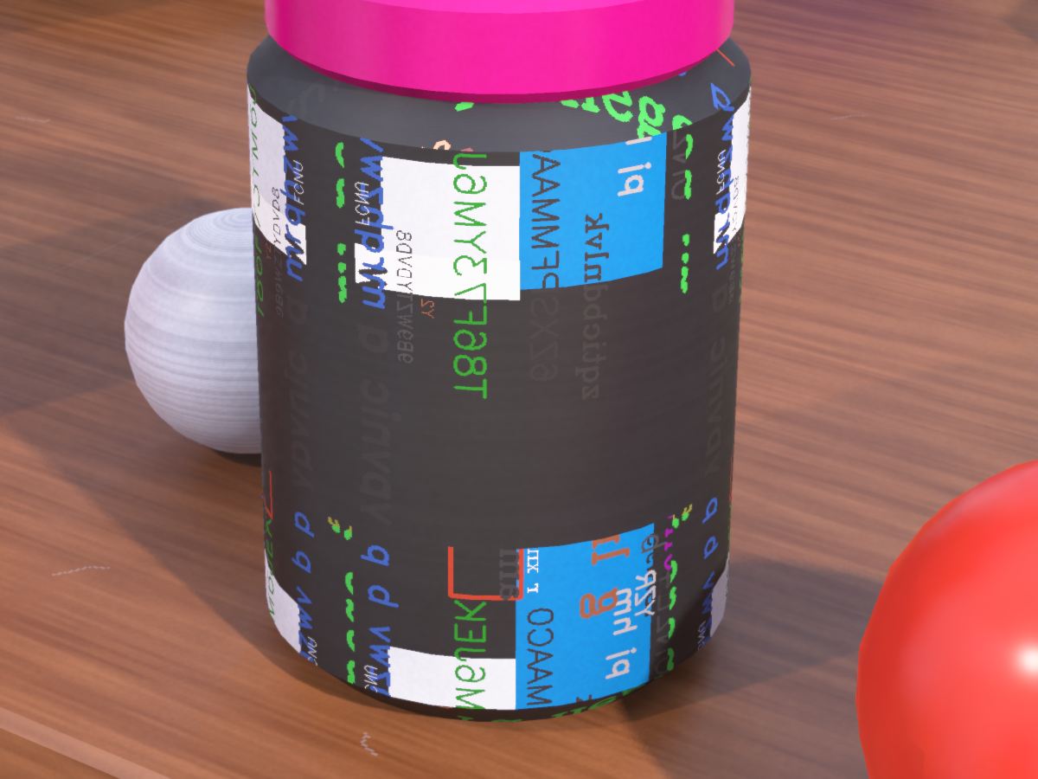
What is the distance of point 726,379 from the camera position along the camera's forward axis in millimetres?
396

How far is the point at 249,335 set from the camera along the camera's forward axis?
455 mm

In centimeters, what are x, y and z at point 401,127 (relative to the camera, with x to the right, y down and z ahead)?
(-1.6, -3.5, 36.0)

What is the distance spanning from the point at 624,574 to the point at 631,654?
0.046 feet

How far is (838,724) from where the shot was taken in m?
0.402

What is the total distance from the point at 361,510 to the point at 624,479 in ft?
0.123

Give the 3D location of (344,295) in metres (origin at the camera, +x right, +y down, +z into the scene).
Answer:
(-0.024, -0.013, 0.373)

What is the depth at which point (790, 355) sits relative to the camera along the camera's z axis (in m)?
0.520

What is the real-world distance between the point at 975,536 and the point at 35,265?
27.2 cm

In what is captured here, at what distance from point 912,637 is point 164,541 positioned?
0.157 m

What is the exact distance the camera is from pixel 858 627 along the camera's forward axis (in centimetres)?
42.8

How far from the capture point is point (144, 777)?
1.280 ft

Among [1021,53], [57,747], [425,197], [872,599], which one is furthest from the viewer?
[1021,53]

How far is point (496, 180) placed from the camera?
35.9 centimetres

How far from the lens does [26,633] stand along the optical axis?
424mm

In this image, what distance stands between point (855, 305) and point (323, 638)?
0.584ft

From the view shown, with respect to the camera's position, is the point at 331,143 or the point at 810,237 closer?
the point at 331,143

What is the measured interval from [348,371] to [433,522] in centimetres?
2.5

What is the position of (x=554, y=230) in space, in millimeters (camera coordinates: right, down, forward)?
(5, -21, 363)

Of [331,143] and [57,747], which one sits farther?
[57,747]

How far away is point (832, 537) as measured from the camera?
1.490 feet

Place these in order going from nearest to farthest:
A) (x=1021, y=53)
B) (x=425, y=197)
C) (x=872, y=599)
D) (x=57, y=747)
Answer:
(x=425, y=197)
(x=57, y=747)
(x=872, y=599)
(x=1021, y=53)
